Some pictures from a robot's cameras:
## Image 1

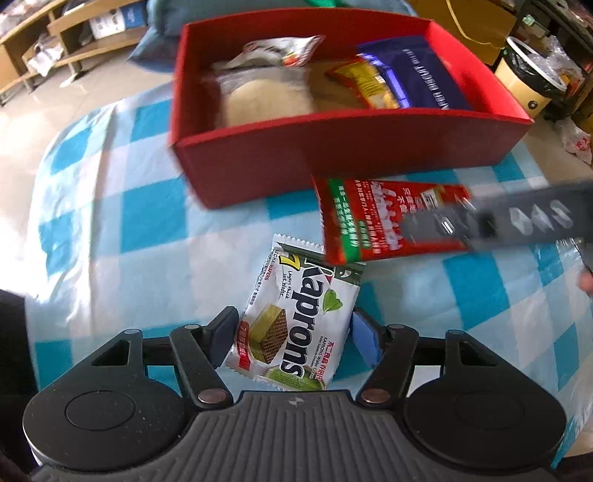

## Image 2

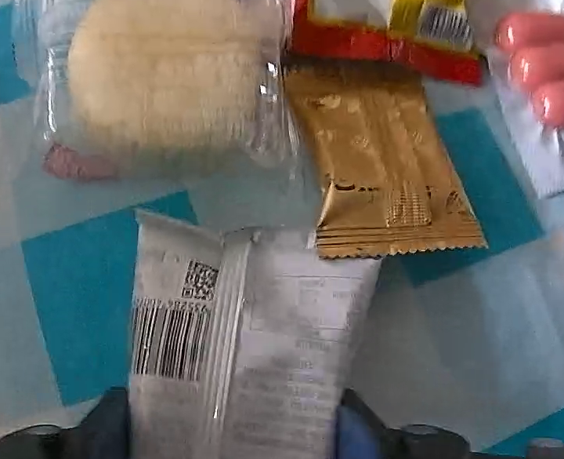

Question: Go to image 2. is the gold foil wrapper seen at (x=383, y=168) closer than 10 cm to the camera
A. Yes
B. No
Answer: B.

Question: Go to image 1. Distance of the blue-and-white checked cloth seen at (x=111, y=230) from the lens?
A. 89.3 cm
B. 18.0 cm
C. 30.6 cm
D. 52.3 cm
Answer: B.

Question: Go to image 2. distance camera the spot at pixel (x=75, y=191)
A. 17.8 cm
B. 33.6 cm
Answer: A.

